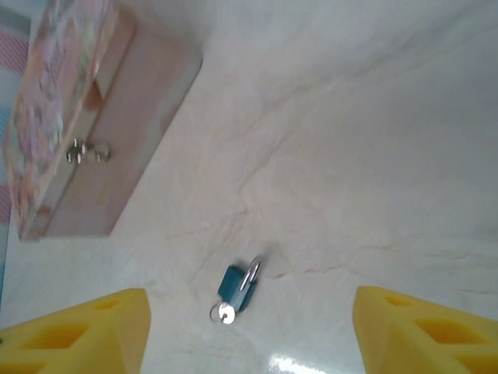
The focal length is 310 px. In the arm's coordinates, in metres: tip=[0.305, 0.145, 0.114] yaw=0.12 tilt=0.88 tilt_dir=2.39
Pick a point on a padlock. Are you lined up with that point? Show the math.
Padlock: pixel (237, 284)
Where the gripper would land if it went straight down: (362, 272)
Offset right in the image ≈ -0.086 m
Offset up in the image ≈ -0.012 m
Image right, in the arm's axes = (cos(yaw), sin(yaw)) = (cos(0.12), sin(0.12)) = (0.993, 0.120)
Image up, in the arm's axes = (-sin(yaw), cos(yaw)) = (-0.120, 0.993)
Move = offset right × image right + offset up × image up = -0.086 × (0.993, 0.120) + (-0.012) × (-0.120, 0.993) = (-0.084, -0.022) m
Target = tip + move = (0.305, 0.145) + (-0.084, -0.022) = (0.221, 0.123) m
Length of the move = √((-0.084)² + (-0.022)²) = 0.087 m
Lined up (within 0.02 m)? 0.087 ≥ 0.02, so no
